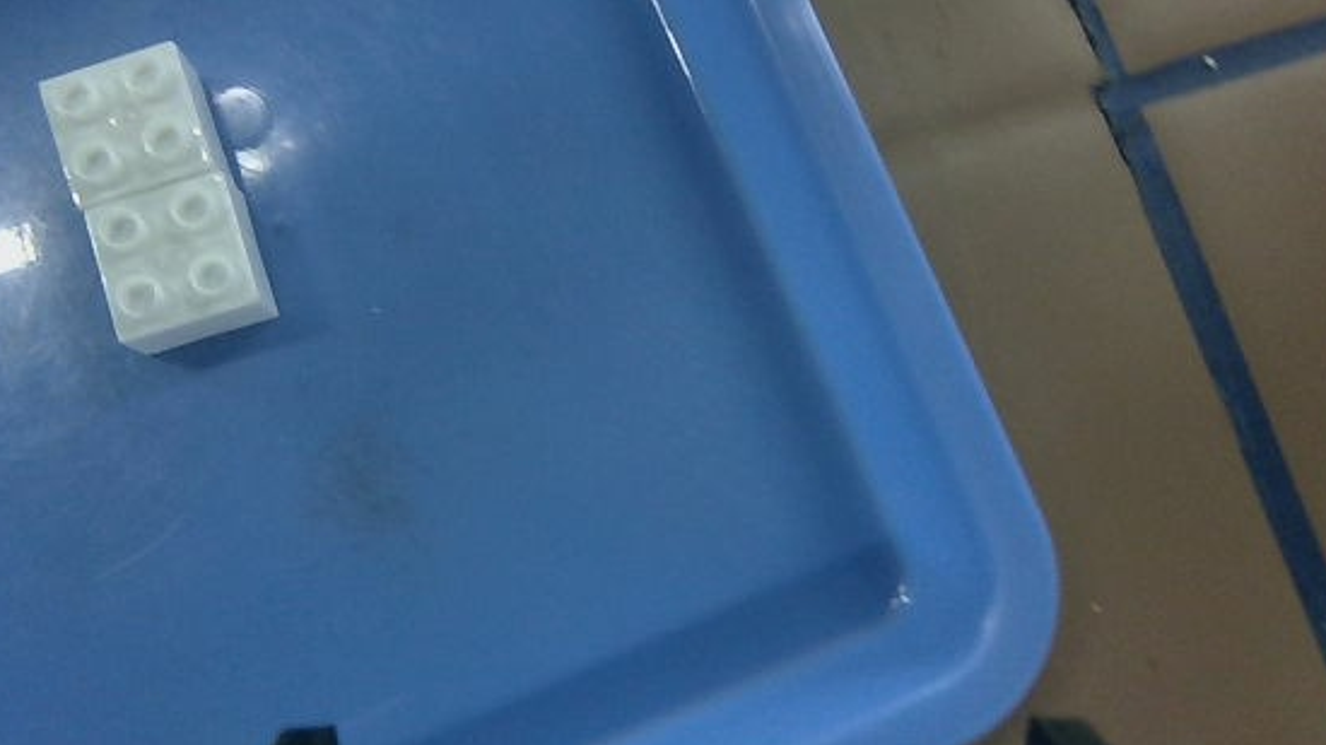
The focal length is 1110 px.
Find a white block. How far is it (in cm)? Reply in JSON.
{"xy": [179, 259], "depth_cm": 24.6}
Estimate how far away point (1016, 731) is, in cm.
25.7
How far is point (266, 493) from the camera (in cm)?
25.7
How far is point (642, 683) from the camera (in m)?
0.255
